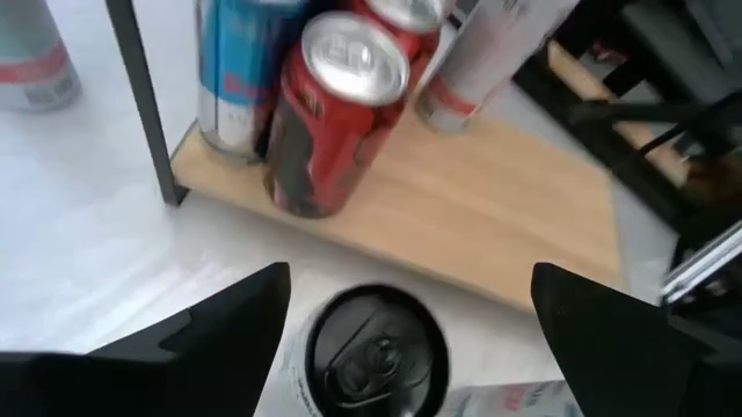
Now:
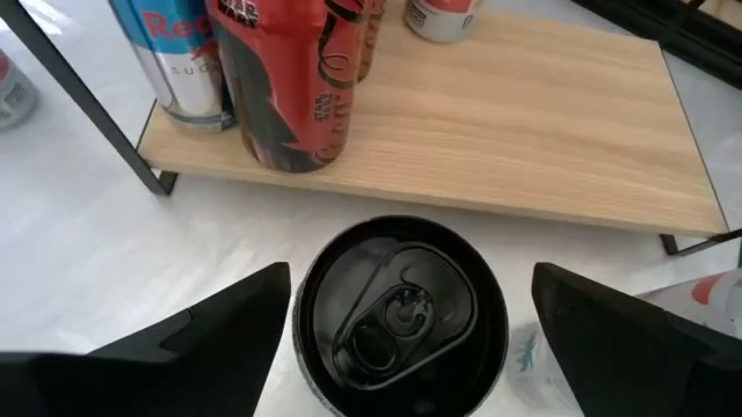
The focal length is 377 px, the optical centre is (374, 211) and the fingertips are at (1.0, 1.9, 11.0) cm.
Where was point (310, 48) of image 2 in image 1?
[352, 139]
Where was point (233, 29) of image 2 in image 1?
[299, 112]
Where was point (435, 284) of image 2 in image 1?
[406, 340]
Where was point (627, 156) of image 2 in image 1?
[566, 259]
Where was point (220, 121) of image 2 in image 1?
[248, 158]
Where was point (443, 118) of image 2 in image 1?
[430, 196]
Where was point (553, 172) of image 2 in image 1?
[505, 259]
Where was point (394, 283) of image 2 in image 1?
[377, 333]
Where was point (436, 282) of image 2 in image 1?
[407, 339]
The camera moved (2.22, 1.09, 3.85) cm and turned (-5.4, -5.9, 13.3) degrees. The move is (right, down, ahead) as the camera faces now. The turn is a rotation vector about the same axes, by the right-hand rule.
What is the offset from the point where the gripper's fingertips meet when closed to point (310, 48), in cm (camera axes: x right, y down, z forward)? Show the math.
Match in image 1: (352, 139)
Lens distortion: small
Corrected for the turn = (352, 139) rotated by (5.4, 5.9, -13.3) degrees = (370, 105)
Disparity in x = 370 - 310 = 60 px
Pixels from centre = 370 - 374 = -4 px
Depth = (focal length * move right - pixels from centre * move ahead) / disparity = (377 * 2.22 - (-4) * 3.85) / 60 = (836.94 - (-15.4)) / 60 = 852.34 / 60 = 14.2 cm
Right of the camera = (x - centre x) * depth / focal length = (310 - 374) * 14.2 / 377 = -2.4 cm
Down from the camera = (y - centre y) * depth / focal length = (48 - 211) * 14.2 / 377 = -6.1 cm
From the fingertips = (right, down, depth) - fingertips = (-2.4, -6.1, 14.2) - (1.0, 1.9, 11.0) = (-3.4, -8.0, 3.2) cm
Is that point where the fingertips would close? no
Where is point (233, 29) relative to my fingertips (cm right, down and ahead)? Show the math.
Match in image 1: (299, 112)
Lens distortion: small
Corrected for the turn = (299, 112) rotated by (5.4, 5.9, -13.3) degrees = (312, 91)
Disparity in x = 312 - 233 = 79 px
Pixels from centre = 312 - 374 = -62 px
Depth = (focal length * move right - pixels from centre * move ahead) / disparity = (377 * 2.22 - (-62) * 3.85) / 79 = (836.94 - (-238.7)) / 79 = 1075.64 / 79 = 13.6 cm
Right of the camera = (x - centre x) * depth / focal length = (233 - 374) * 13.6 / 377 = -5.1 cm
Down from the camera = (y - centre y) * depth / focal length = (29 - 211) * 13.6 / 377 = -6.6 cm
From the fingertips = (right, down, depth) - fingertips = (-5.1, -6.6, 13.6) - (1.0, 1.9, 11.0) = (-6.1, -8.5, 2.6) cm
Is that point where the fingertips would close? no
